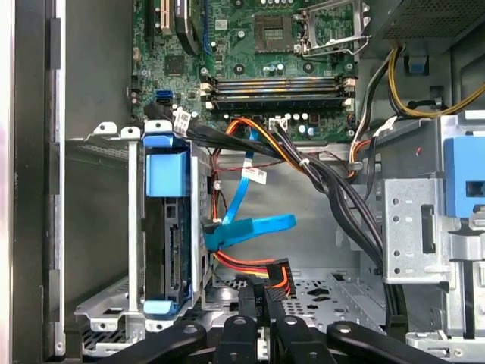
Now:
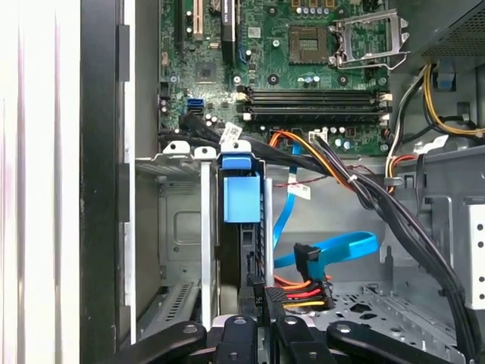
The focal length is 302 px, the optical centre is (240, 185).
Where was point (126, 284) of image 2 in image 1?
[56, 249]
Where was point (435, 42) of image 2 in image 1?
[390, 23]
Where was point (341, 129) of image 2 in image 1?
[304, 115]
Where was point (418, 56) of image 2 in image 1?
[381, 40]
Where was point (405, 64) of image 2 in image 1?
[370, 48]
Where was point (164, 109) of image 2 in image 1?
[134, 101]
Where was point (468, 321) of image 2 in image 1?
[395, 299]
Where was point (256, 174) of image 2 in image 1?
[181, 152]
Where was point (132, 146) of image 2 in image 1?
[63, 127]
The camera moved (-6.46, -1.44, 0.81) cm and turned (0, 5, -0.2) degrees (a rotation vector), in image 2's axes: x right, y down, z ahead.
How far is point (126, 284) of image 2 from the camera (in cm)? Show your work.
Same point in image 1: (56, 249)
Lens distortion: small
Without the rotation = (56, 249) rotated by (0, -5, 0.2) degrees = (17, 252)
Shift in x = 17 - 126 = -109 px
Pixels from centre = 17 - 240 = -223 px
Depth = (focal length * move right - pixels from centre * move ahead) / shift = (302 * (-6.46) - (-223) * 0.81) / (-109) = (-1950.92 - (-180.63)) / (-109) = -1770.29 / (-109) = 16.2 cm
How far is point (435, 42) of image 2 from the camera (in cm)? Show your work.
Same point in image 1: (390, 23)
Lens distortion: small
Without the rotation = (390, 23) rotated by (0, -5, 0.2) degrees = (359, 30)
Shift in x = 359 - 435 = -76 px
Pixels from centre = 359 - 240 = 119 px
Depth = (focal length * move right - pixels from centre * move ahead) / shift = (302 * (-6.46) - 119 * 0.81) / (-76) = (-1950.92 - 96.39) / (-76) = -2047.31 / (-76) = 26.9 cm
